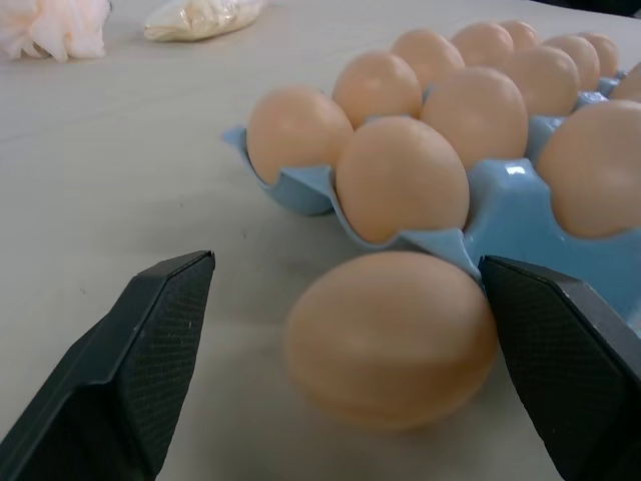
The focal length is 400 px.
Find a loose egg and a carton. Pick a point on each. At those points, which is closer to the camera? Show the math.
Loose egg: pixel (391, 336), depth ≈ 8.1 cm
Carton: pixel (506, 204), depth ≈ 12.0 cm
Compare the depths: 8.1 < 12.0
Answer: loose egg
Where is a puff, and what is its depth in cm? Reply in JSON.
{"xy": [55, 25], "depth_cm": 30.7}
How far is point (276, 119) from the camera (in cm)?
13.4
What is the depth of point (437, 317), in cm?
8.2
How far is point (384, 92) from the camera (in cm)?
15.7
